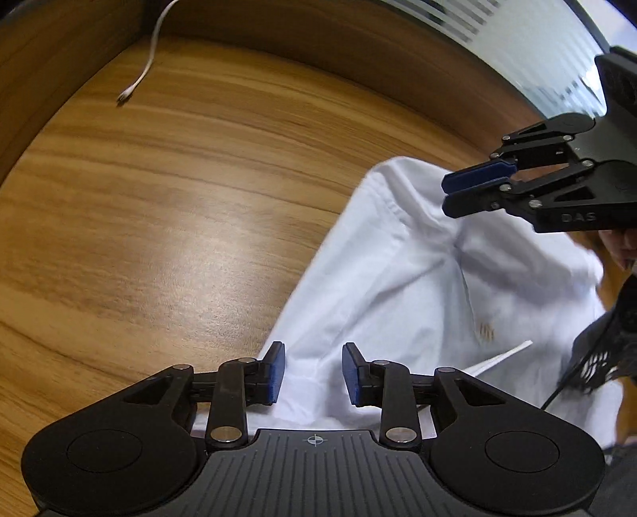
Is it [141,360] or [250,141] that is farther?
[250,141]

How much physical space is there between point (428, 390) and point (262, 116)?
0.922 ft

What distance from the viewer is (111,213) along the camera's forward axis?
0.577ft

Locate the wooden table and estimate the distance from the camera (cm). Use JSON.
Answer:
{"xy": [179, 199], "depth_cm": 20.0}

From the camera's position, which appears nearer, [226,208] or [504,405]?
[504,405]

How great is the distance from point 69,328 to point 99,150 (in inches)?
6.05

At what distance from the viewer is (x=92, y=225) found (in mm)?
167

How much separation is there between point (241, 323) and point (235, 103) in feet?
0.74

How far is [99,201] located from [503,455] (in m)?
0.26

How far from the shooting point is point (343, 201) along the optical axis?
254mm

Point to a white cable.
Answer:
[139, 76]

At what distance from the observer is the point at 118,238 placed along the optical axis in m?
0.17

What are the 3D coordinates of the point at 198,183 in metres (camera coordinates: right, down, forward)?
(-0.093, -0.069, 0.211)

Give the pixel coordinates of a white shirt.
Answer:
[398,278]

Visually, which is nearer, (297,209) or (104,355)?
(104,355)

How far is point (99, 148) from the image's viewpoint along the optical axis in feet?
0.62

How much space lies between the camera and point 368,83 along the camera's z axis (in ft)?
1.15

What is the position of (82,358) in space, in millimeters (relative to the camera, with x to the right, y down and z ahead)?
(-145, 53, 134)

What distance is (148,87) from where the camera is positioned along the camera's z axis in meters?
0.23

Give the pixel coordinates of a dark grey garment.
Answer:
(613, 342)

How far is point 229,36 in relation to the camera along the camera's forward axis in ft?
0.92
